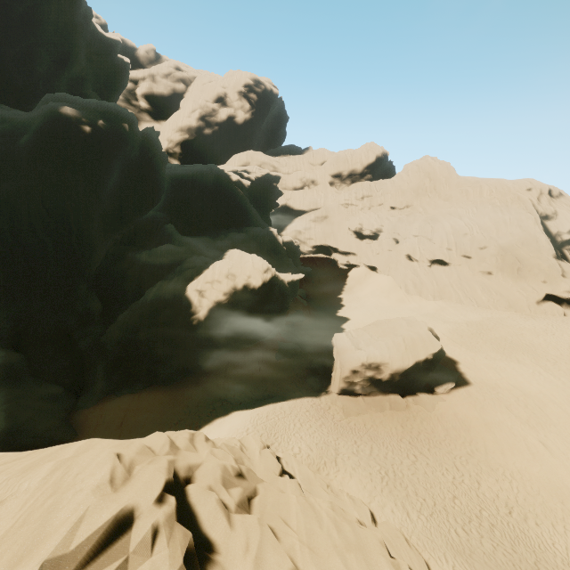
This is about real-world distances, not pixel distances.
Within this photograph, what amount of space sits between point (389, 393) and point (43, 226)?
107ft

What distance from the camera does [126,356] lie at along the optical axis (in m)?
24.7

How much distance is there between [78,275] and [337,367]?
2608cm

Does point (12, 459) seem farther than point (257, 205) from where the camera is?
No

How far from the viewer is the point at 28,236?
934 inches

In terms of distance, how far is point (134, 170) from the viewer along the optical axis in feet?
104

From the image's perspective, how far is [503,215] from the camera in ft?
142

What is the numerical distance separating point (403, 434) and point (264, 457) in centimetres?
1179

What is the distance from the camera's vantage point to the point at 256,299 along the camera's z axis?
2748cm

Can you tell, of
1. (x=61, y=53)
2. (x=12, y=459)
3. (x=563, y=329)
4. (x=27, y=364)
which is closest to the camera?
(x=12, y=459)

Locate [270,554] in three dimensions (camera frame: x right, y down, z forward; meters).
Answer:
(-0.34, 6.23, 6.59)

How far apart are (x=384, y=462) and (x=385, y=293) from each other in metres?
32.3

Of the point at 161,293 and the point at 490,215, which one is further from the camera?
the point at 490,215

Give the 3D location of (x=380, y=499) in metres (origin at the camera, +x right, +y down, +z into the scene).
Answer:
(5.07, 11.34, 15.09)

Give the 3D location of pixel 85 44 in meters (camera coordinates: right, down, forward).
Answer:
(-30.87, -37.19, 44.00)

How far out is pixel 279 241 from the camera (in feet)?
141

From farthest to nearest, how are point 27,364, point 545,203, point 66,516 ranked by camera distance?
point 545,203
point 27,364
point 66,516

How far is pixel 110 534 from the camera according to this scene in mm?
4844

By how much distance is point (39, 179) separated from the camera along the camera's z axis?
23.3 m

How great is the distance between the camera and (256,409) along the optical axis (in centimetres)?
2267

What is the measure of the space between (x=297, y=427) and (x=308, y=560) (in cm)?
1422

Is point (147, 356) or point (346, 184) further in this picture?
point (346, 184)

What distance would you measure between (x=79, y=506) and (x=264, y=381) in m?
23.0
